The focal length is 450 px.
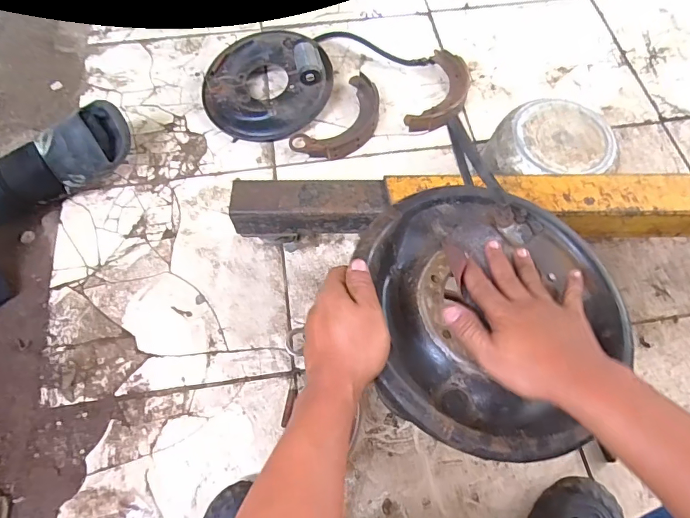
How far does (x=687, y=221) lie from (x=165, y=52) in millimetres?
1036

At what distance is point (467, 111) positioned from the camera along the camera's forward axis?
924mm

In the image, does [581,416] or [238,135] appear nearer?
[581,416]

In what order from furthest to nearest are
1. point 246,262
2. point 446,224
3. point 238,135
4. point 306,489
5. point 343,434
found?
point 238,135
point 246,262
point 446,224
point 343,434
point 306,489

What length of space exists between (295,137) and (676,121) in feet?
2.550

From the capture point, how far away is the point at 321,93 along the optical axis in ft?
2.948

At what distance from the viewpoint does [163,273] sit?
0.778 meters

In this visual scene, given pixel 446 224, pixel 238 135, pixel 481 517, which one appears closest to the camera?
pixel 446 224

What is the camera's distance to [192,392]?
0.693 m

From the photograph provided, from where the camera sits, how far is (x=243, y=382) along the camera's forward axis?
0.701 meters

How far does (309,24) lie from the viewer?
1042 millimetres

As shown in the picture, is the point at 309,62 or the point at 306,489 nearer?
the point at 306,489

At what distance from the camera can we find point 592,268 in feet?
1.507

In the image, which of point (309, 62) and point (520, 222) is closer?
point (520, 222)

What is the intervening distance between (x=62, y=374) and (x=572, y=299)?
0.733m

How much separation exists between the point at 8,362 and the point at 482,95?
0.995 m

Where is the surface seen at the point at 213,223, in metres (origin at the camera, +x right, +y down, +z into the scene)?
(-0.241, -0.066, 0.821)

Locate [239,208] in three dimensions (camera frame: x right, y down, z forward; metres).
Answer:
(-0.152, -0.073, 0.646)

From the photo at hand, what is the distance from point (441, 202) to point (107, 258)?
609 mm

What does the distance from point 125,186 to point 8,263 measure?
230 mm

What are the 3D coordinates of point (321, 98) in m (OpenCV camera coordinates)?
(-0.048, -0.321, 0.897)

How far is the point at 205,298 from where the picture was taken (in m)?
0.757

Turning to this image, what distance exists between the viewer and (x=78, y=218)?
2.675ft
